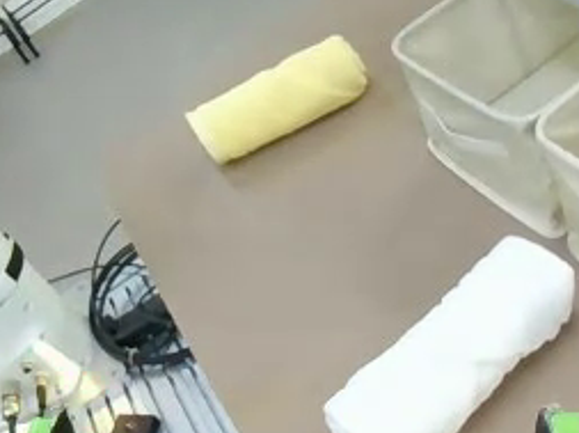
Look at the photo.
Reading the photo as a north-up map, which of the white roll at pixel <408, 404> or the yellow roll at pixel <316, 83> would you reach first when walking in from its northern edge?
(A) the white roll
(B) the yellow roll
B

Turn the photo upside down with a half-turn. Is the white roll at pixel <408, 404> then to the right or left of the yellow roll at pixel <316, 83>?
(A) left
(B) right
A

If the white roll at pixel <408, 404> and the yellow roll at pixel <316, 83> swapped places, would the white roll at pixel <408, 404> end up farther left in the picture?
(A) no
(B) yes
B

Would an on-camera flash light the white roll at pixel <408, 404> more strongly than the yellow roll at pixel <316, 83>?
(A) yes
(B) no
A

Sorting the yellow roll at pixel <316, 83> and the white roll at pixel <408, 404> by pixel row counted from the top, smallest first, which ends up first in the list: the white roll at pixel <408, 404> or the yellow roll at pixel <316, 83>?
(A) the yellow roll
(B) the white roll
A

